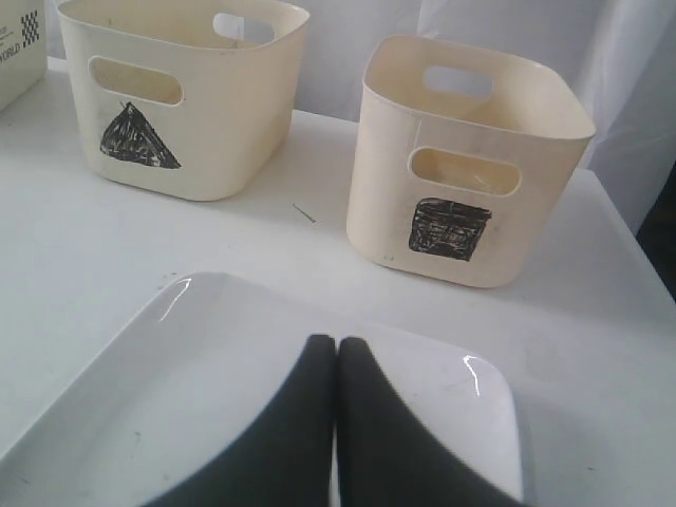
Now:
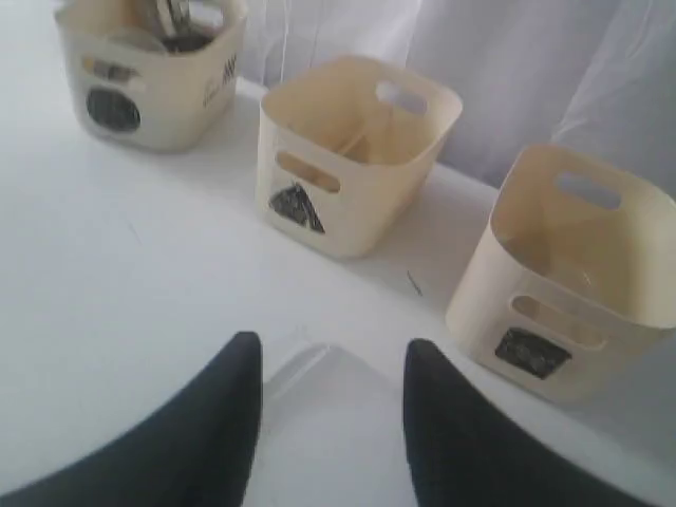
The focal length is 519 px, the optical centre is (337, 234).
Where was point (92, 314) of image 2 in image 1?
out of view
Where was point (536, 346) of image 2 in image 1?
[450, 217]
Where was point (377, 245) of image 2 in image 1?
[250, 182]
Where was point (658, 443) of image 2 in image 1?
[601, 304]
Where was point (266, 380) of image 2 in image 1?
[124, 333]
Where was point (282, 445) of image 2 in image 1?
[159, 402]
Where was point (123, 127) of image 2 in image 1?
out of view
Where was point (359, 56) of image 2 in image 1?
out of view
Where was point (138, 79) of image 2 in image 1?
out of view
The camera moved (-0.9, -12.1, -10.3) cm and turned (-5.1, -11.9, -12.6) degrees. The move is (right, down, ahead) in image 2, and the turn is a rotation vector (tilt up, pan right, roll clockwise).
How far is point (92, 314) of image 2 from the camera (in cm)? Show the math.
In image 1: out of view, so can't triangulate
Estimated depth ≈ 49.0 cm
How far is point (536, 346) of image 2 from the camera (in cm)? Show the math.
In image 1: (450, 217)
Lens distortion: small
Corrected for the turn = (450, 217) rotated by (5.1, 11.9, 12.6) degrees = (577, 207)
Shift in y = 207 - 346 = -139 px
Pixels from centre = 207 - 234 = -27 px
Depth = (focal length * move down - pixels from centre * move ahead) / shift = (519 * (-12.1) - (-27) * (-10.3)) / (-139) = (-6279.9 - 278.1) / (-139) = -6558 / (-139) = 47.2 cm
